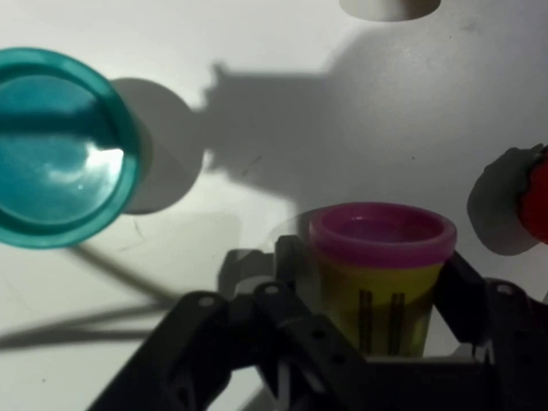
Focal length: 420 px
So is the teal-lidded tub located at 34,148 further from the camera than 5 centimeters, would you say? Reply YES or NO.
Answer:
YES
what is distance of the pink-lidded tub located at 381,285 to the camera
[cm] Leave out the unit.
Answer:
13.1
Range to the spot at pixel 24,254? [cm] Leave out the unit.
Answer:
16.8
Compared to the spot at pixel 329,363, how much farther from the lens is the spot at pixel 430,214? [cm] Leave out the unit.
Answer:
7.0
distance camera the spot at pixel 301,91
[cm] Leave out the unit.
Answer:
16.7
What distance is the spot at pixel 137,229 from the camera at? [cm] Leave out the unit.
Answer:
17.0
What's the depth of the spot at pixel 410,355 in this frame? [cm] Leave out the unit.
Answer:
14.3
